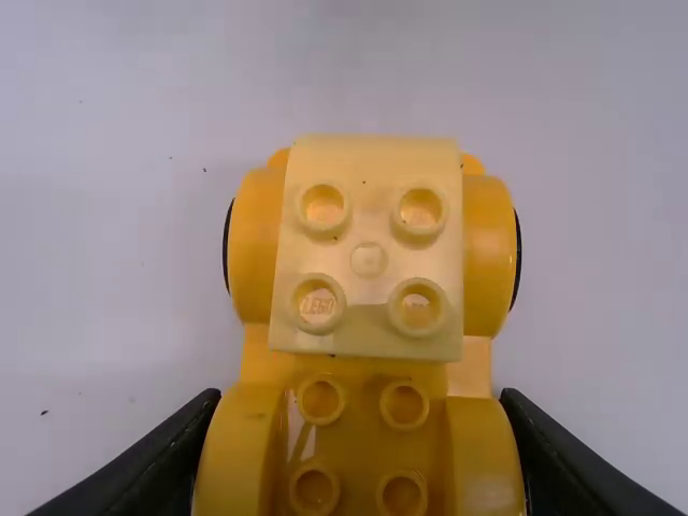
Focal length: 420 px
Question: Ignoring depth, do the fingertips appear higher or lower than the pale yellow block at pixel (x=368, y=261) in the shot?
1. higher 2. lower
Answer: 2.

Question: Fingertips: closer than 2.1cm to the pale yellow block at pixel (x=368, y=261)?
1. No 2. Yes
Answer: 1.

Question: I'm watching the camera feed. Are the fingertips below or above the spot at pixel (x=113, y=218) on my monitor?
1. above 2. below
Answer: 2.

